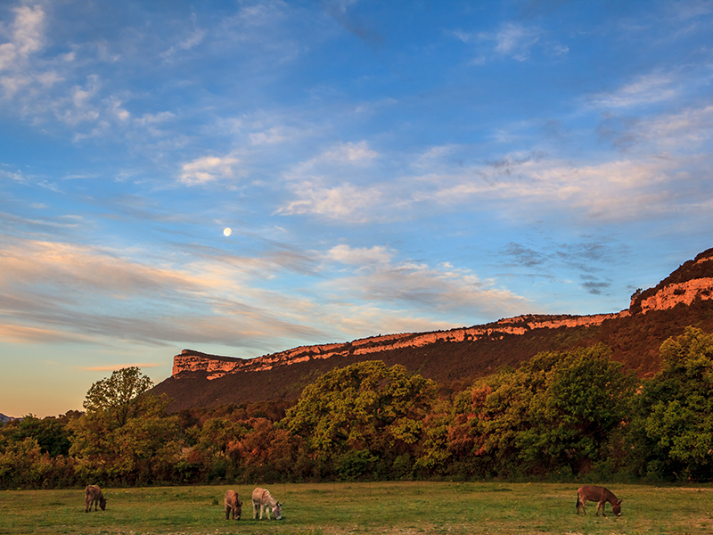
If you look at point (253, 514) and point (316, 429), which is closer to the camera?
point (253, 514)

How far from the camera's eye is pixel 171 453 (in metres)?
52.6

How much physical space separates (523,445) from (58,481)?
40.4 meters

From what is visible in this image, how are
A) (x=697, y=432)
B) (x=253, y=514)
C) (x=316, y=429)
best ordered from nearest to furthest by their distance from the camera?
(x=253, y=514), (x=697, y=432), (x=316, y=429)

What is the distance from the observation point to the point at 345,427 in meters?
59.7

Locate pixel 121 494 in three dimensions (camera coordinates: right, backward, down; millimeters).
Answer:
(-16391, -40539, 15847)

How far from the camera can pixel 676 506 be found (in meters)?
26.3

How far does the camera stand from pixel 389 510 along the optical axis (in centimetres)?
2663

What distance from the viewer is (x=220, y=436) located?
6645 centimetres

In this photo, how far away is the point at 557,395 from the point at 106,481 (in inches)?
1561

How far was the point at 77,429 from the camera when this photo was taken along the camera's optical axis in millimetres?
51545

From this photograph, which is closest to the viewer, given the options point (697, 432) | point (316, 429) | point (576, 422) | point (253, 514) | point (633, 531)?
point (633, 531)

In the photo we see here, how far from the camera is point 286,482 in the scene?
54.6 meters

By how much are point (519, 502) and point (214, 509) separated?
50.8 feet

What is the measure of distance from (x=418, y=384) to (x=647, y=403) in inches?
934

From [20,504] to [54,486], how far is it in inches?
762

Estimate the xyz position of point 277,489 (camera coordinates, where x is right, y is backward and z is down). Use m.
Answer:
(-6.06, -44.66, 17.10)

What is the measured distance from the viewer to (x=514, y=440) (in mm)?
51319

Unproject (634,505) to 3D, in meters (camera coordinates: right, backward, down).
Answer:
(13.07, -27.41, 11.19)

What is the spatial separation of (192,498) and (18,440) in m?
33.3

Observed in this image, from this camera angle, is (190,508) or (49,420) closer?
(190,508)

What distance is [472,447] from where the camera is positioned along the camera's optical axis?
5493 cm

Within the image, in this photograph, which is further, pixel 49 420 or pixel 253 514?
pixel 49 420
